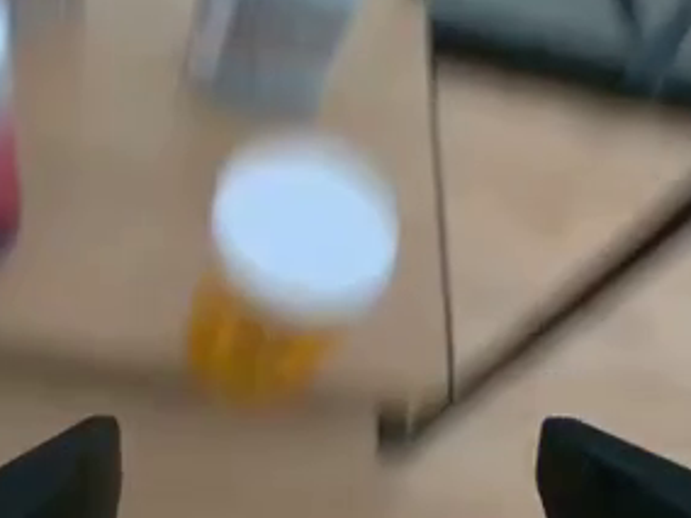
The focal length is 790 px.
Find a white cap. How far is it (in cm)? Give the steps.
Pixel: (305, 220)
Edges: (212, 229), (397, 229)
Apparent size = 397 - 212 = 185 px
True size ≈ 4.4 cm
Depth = focal length * true size / apparent size = 790 * 4.4 / 185 = 18.8 cm
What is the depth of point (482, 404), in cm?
30.5
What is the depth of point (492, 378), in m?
0.229
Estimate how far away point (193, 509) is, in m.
0.260
